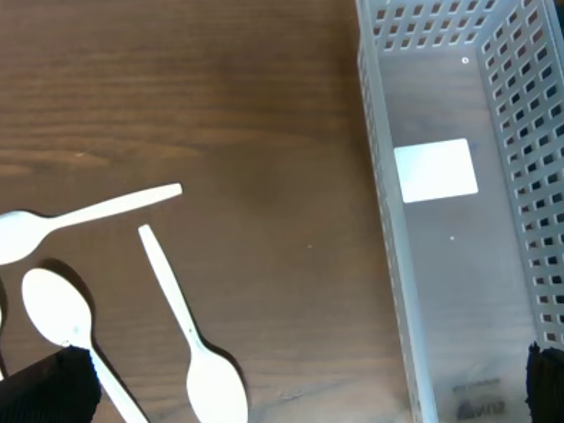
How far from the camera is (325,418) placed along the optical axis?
33.1 centimetres

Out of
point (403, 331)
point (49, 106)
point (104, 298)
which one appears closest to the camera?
point (403, 331)

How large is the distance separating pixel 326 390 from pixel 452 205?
0.555ft

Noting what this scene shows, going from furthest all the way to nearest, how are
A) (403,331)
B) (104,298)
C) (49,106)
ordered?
(49,106) > (104,298) > (403,331)

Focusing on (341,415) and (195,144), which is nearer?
(341,415)

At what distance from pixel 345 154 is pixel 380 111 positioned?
0.083 metres

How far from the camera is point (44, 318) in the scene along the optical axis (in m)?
0.340

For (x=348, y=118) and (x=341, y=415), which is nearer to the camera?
(x=341, y=415)

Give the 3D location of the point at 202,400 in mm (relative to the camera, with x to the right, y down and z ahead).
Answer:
(-55, 132, 327)

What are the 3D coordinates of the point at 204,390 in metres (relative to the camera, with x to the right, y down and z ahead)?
(-0.054, 0.126, 0.328)

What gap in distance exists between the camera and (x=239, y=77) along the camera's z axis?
37.9 centimetres

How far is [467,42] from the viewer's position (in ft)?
1.209

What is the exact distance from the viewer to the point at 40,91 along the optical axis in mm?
381

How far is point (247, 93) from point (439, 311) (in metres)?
0.227

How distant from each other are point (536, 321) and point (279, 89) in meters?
0.268

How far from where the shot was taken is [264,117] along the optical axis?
1.222ft

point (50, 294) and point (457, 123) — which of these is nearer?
point (50, 294)

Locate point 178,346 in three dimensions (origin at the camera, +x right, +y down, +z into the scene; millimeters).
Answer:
(-75, 99, 342)

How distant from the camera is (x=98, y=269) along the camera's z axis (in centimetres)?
35.3

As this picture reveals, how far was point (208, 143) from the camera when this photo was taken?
1.213ft

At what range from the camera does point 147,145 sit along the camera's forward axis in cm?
37.1

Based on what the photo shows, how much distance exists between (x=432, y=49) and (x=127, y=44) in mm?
252

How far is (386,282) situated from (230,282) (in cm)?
11.8
